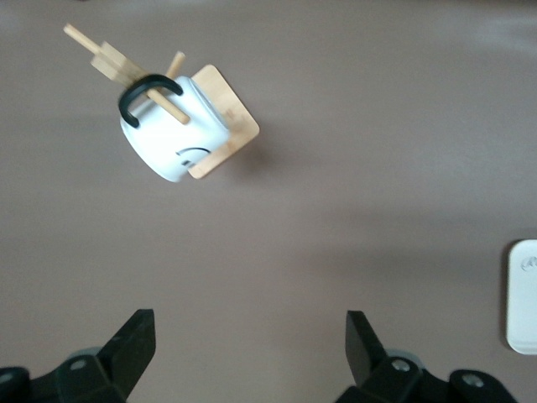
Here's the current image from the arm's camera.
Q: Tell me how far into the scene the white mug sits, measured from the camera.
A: 334 mm.
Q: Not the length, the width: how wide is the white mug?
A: roughly 92 mm
